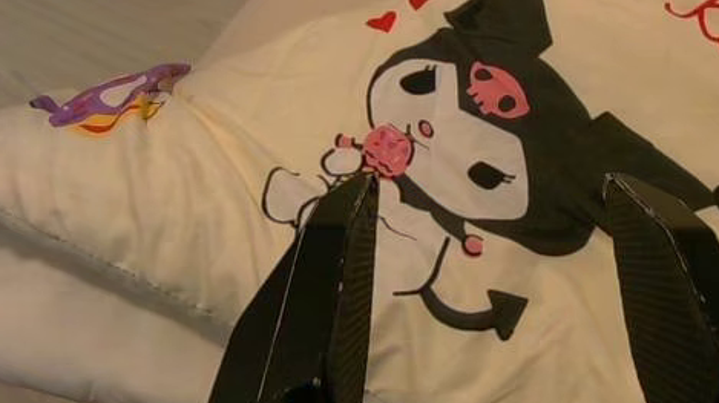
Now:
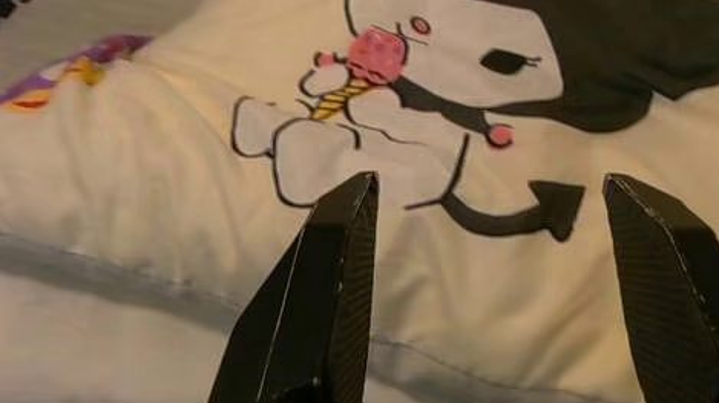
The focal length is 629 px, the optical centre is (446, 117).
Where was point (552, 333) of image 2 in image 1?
out of view
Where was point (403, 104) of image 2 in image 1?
[402, 199]
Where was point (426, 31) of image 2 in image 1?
[430, 135]
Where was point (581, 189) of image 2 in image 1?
[525, 300]
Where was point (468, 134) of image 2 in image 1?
[448, 237]
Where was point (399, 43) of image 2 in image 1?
[407, 144]
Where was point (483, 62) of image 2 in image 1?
[470, 173]
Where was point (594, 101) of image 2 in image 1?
[548, 226]
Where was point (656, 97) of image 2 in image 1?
[597, 230]
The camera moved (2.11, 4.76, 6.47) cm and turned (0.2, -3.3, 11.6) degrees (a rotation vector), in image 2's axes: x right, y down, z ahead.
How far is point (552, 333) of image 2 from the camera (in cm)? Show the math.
Match in image 1: out of view, so can't triangulate
Depth by eye ≈ 18.3 cm
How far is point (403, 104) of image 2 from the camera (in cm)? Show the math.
Match in image 1: (402, 199)
Lens distortion: small
Corrected for the turn = (402, 199) rotated by (-0.2, 3.3, -11.6) degrees = (456, 205)
Shift in y = 205 - 104 = 101 px
Pixels from centre = 205 - 117 = 88 px
Depth = (focal length · move down - pixels from centre · move ahead) / shift = (629 · 4.76 - 88 · 6.47) / 101 = (2994.04 - 569.36) / 101 = 2424.68 / 101 = 24.0 cm
